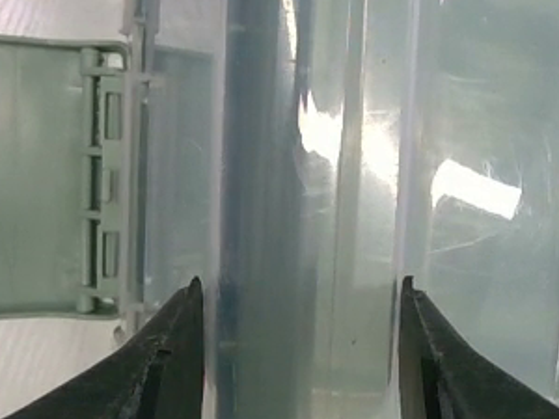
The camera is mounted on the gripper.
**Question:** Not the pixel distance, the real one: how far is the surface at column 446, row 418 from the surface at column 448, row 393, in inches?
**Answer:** Roughly 0.3 inches

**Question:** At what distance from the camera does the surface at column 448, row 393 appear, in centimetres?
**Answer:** Roughly 9.1 centimetres

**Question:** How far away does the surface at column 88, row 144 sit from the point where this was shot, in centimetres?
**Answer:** Roughly 23.8 centimetres

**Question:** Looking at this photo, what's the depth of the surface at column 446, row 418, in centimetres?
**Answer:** Roughly 8.2 centimetres

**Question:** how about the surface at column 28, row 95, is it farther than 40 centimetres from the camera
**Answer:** No

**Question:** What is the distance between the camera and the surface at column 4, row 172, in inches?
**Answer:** Roughly 9.2 inches

